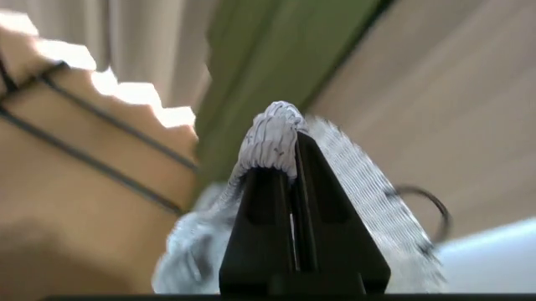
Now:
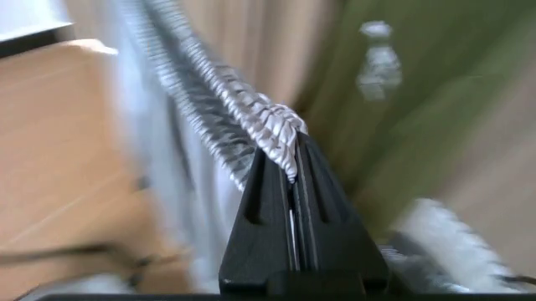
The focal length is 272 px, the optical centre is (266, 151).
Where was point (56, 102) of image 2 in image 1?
out of view
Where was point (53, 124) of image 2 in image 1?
out of view
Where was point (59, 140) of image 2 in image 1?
out of view
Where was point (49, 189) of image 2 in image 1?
out of view
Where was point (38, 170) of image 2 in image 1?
out of view
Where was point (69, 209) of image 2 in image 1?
out of view
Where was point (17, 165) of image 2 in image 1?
out of view
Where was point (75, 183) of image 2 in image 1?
out of view
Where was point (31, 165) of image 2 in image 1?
out of view
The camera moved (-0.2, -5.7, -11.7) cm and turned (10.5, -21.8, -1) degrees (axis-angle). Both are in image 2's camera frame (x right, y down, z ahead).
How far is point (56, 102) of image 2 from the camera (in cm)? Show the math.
In image 1: out of view, so can't triangulate
Depth ≈ 125.7 cm
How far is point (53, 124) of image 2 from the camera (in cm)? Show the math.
In image 1: out of view, so can't triangulate
Depth ≈ 118.2 cm
